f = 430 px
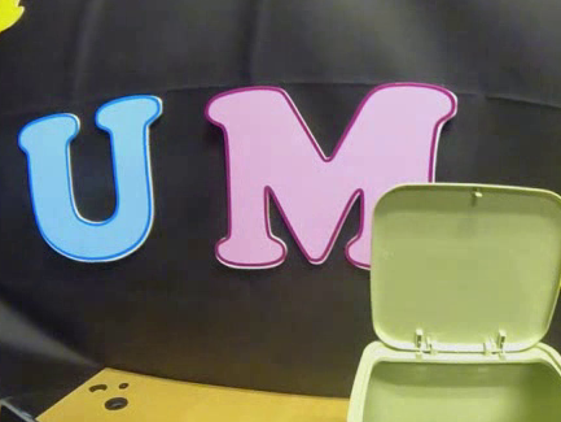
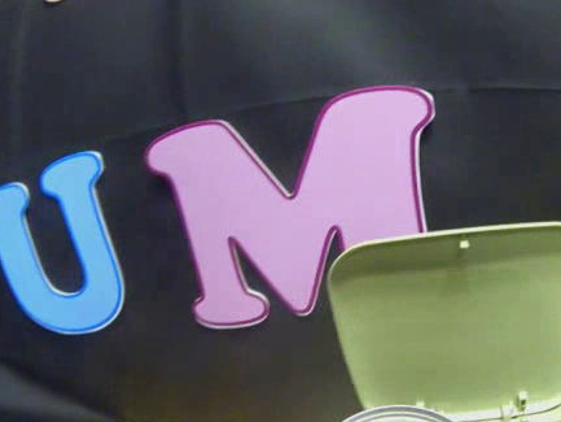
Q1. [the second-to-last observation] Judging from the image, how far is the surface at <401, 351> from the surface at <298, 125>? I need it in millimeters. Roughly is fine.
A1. 363 millimeters

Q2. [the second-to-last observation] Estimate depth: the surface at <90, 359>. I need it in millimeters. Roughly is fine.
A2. 852 millimeters

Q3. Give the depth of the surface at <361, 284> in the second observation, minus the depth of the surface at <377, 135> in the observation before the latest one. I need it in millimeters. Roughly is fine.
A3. -269 millimeters

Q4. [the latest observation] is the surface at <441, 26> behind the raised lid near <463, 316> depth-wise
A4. yes

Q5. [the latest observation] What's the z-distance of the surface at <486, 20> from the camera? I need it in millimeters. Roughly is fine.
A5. 370 millimeters

